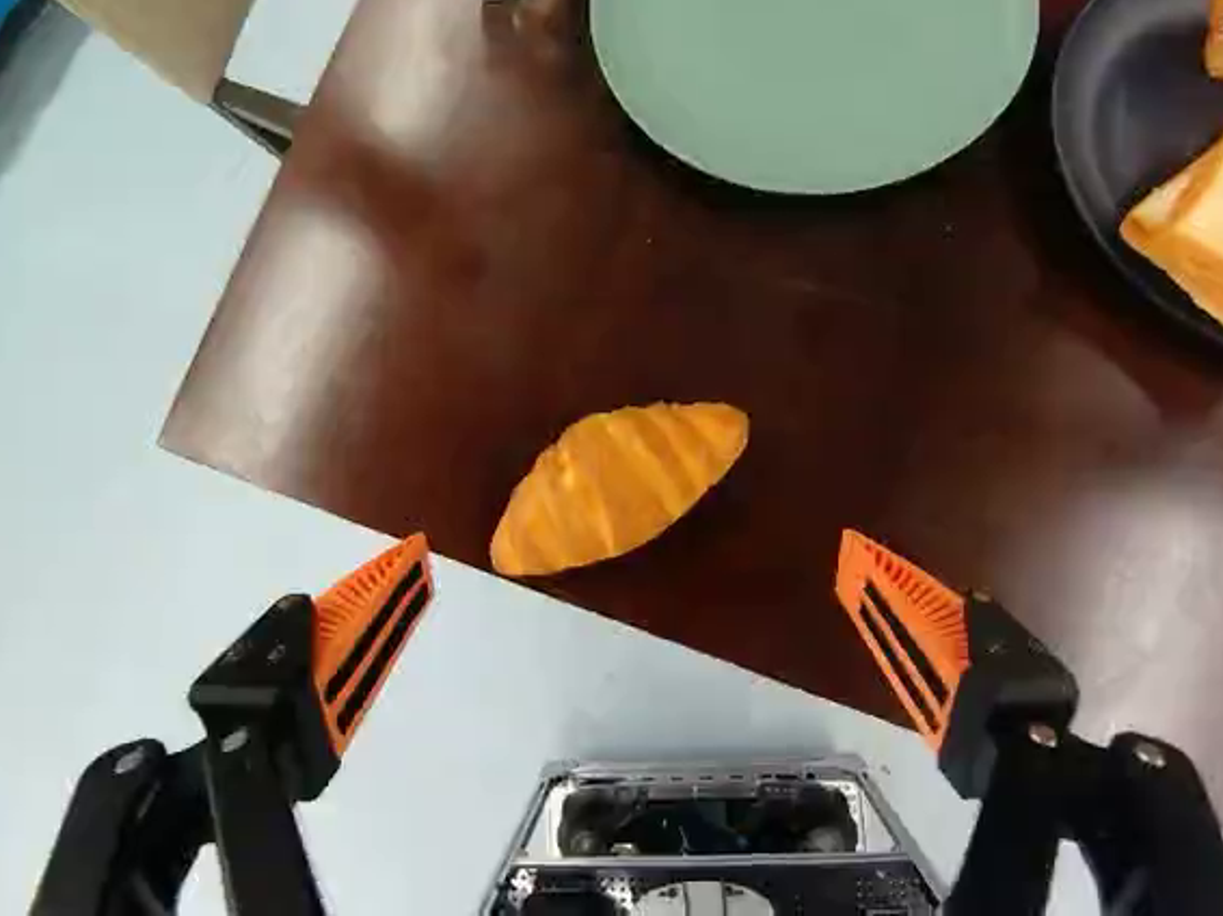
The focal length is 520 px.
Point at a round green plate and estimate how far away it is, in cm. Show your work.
Pixel: (813, 31)
Edge pixels: (590, 37), (1036, 37)
Span in pixels = 1036 − 590 = 446 px
Real span ≈ 25.3 cm
Depth = focal length × real span ÷ span in pixels = 520 × 25.3 ÷ 446 = 29.5 cm
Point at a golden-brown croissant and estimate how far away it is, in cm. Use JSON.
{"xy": [619, 487], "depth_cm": 23.7}
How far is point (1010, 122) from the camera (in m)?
0.297
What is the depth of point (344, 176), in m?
0.322
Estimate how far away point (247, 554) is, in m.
1.027
